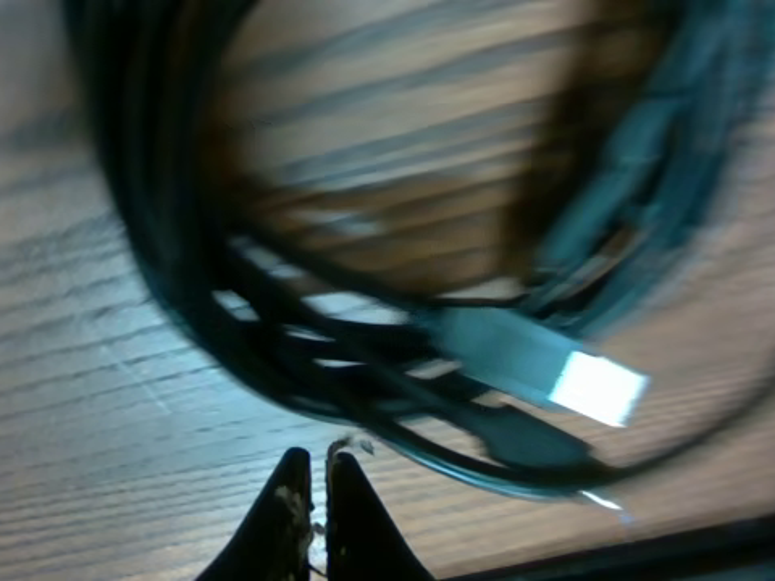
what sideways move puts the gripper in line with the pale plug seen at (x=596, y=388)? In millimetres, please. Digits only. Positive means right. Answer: 57
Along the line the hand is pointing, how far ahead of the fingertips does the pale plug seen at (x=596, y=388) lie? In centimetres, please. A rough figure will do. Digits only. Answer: 2
